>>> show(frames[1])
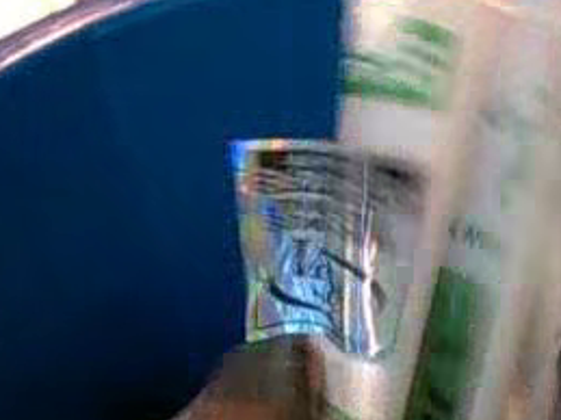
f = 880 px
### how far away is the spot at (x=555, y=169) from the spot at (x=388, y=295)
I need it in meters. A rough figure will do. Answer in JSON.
{"result_m": 0.02}

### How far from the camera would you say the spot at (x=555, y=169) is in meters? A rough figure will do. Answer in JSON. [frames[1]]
{"result_m": 0.09}

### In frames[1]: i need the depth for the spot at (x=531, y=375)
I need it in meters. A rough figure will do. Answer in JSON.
{"result_m": 0.09}

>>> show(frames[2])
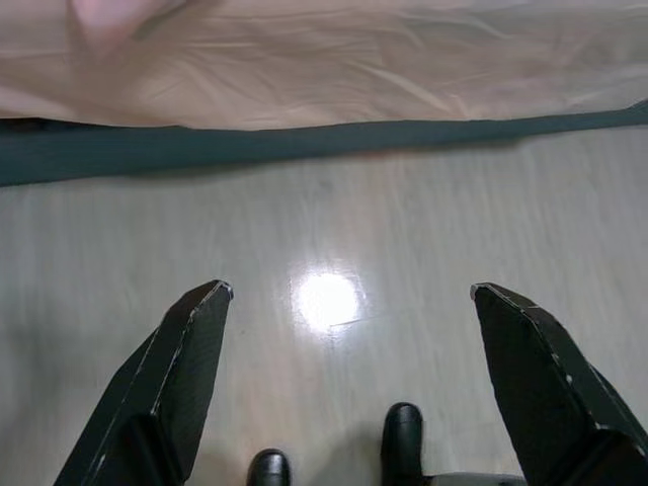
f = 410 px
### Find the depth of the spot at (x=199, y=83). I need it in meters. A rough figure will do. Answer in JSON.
{"result_m": 0.39}

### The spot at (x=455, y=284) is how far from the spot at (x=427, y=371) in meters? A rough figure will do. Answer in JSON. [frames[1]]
{"result_m": 0.01}

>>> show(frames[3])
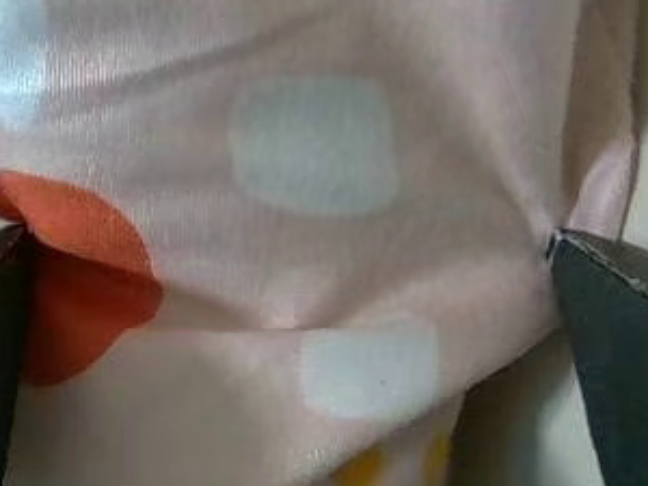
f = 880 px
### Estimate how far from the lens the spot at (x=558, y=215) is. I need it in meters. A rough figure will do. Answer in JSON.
{"result_m": 0.11}

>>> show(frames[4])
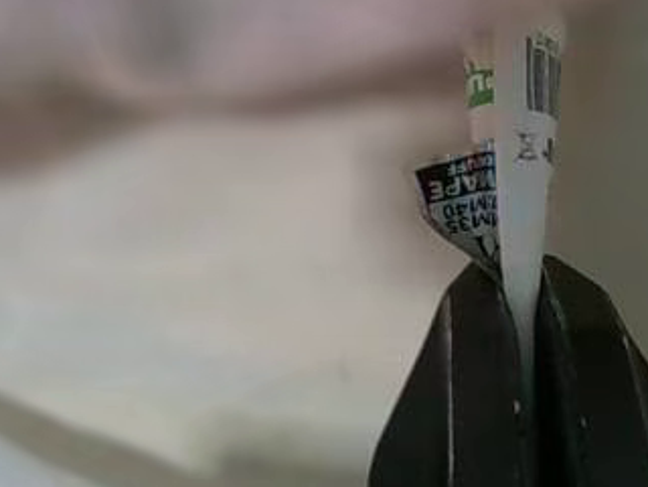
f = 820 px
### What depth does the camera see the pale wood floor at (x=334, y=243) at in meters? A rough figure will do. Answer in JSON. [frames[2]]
{"result_m": 0.70}

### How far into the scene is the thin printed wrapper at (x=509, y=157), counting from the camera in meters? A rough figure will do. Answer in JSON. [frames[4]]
{"result_m": 0.09}

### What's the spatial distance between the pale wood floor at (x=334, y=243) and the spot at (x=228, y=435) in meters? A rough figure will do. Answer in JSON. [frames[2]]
{"result_m": 0.34}

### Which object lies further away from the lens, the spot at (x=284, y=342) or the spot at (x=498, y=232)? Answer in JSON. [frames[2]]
{"result": "spot at (x=498, y=232)"}

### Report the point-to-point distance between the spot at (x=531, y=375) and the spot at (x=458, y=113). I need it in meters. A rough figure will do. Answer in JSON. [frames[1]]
{"result_m": 0.03}

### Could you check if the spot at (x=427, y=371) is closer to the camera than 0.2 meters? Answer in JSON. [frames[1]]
{"result": true}

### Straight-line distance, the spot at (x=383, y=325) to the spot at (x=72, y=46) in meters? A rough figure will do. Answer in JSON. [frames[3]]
{"result_m": 0.05}

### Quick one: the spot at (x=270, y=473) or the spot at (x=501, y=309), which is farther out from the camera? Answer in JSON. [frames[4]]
{"result": "spot at (x=270, y=473)"}

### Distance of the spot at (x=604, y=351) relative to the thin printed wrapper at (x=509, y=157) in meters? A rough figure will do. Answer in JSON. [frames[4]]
{"result_m": 0.03}

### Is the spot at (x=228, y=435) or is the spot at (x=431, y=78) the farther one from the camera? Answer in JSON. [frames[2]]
{"result": "spot at (x=228, y=435)"}

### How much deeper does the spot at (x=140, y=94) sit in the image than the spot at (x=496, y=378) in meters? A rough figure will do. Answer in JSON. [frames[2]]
{"result_m": 0.29}

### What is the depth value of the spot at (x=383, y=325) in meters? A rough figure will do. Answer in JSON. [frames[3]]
{"result_m": 0.11}

